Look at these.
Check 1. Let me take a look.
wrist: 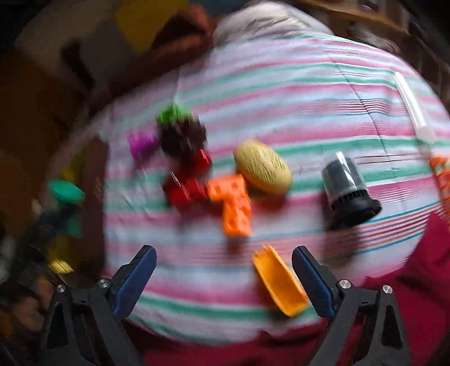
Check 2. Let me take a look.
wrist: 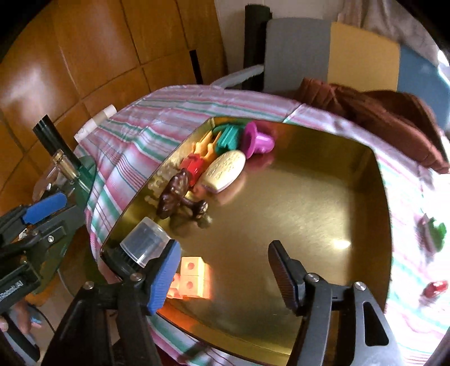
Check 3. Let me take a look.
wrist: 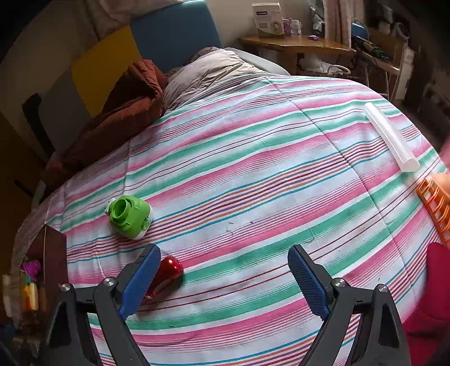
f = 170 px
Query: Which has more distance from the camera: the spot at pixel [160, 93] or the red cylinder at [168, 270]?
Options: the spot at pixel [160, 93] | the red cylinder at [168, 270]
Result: the spot at pixel [160, 93]
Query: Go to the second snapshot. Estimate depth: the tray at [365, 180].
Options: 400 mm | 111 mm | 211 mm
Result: 211 mm
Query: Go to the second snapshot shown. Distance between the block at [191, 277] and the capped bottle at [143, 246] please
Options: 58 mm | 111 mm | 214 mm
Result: 58 mm
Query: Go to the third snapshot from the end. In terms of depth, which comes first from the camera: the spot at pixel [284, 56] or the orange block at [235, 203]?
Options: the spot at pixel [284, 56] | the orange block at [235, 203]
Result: the orange block at [235, 203]
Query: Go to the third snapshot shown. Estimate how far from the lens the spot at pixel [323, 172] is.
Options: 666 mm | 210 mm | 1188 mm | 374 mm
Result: 210 mm
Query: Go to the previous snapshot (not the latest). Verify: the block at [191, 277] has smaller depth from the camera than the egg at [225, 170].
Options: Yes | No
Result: Yes
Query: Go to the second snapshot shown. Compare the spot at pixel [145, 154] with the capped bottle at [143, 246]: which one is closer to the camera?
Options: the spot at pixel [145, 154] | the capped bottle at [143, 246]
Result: the capped bottle at [143, 246]
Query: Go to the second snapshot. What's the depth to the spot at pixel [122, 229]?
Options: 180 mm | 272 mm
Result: 180 mm
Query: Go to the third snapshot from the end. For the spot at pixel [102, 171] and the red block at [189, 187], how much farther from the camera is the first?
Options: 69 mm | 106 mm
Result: 106 mm
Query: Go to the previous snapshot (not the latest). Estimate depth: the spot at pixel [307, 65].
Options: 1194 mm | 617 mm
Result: 617 mm
